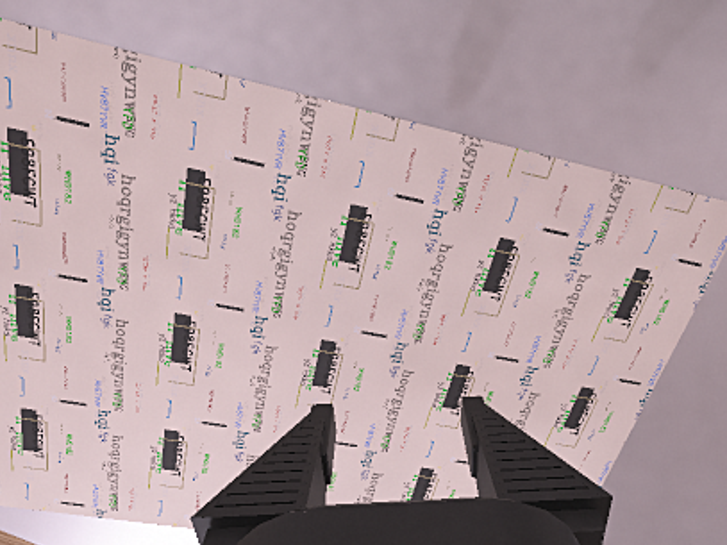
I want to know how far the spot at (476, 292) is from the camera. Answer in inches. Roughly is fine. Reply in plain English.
The camera is separated from the spot at (476, 292) by 8 in.
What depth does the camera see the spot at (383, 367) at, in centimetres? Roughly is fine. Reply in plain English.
Looking through the camera, the spot at (383, 367) is about 22 cm away.
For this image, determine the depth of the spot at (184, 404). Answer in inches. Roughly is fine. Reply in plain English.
The estimated depth of the spot at (184, 404) from the camera is 9 in.
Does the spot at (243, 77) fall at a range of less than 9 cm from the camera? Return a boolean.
false
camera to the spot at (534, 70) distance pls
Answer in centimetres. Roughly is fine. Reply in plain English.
From where the picture was taken, the spot at (534, 70) is about 17 cm away.
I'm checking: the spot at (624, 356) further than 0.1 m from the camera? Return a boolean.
true
